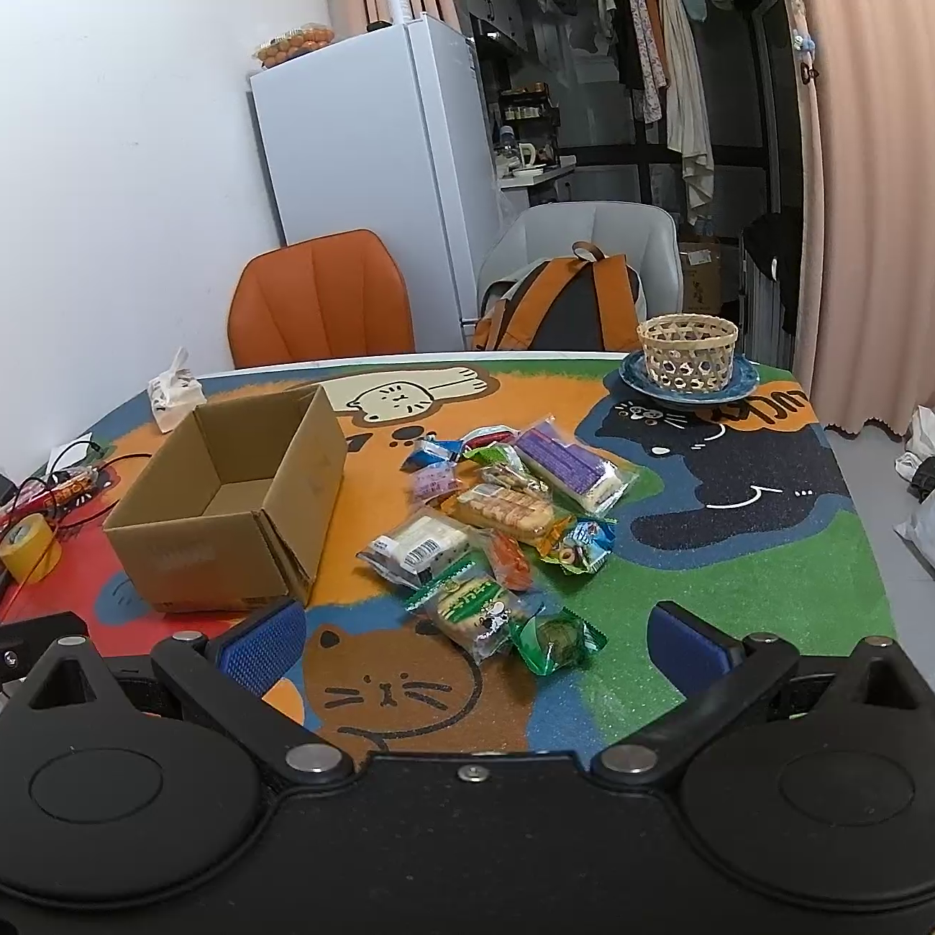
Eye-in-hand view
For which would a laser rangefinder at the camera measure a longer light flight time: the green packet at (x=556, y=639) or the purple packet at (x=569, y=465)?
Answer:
the purple packet
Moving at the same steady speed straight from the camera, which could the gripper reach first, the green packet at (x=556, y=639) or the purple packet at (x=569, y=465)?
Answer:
the green packet
